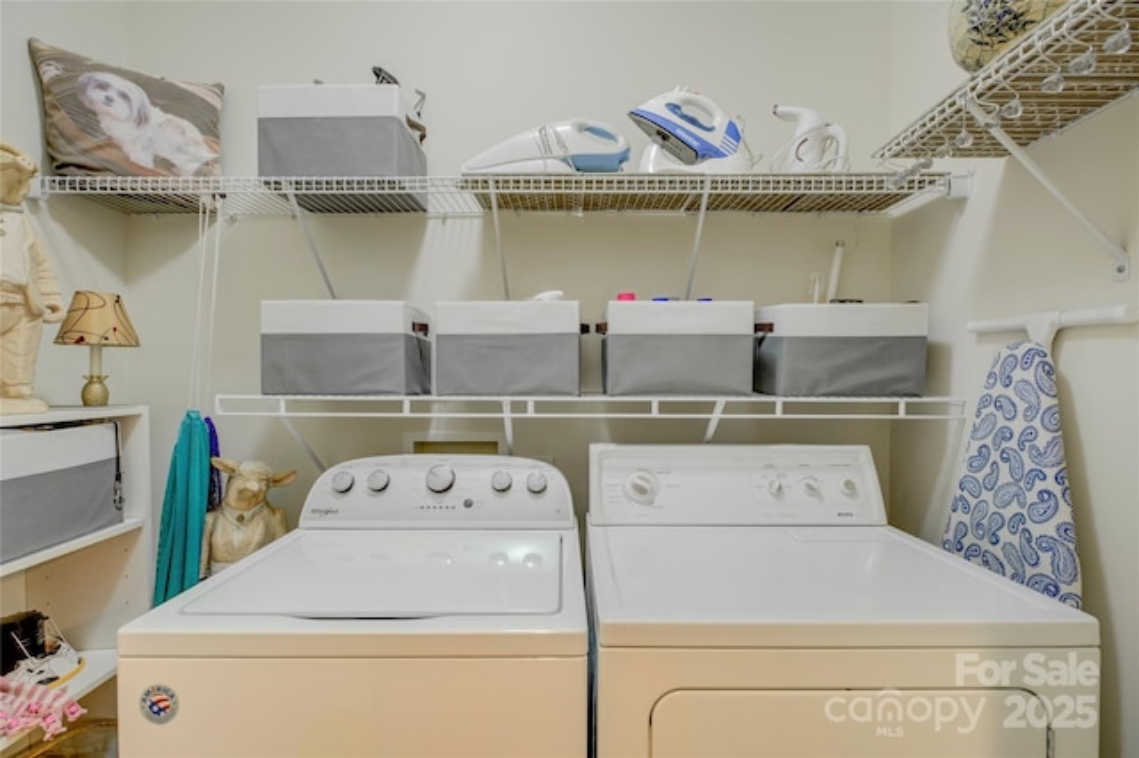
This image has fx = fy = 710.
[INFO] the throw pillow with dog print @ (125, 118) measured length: 0.43 meters
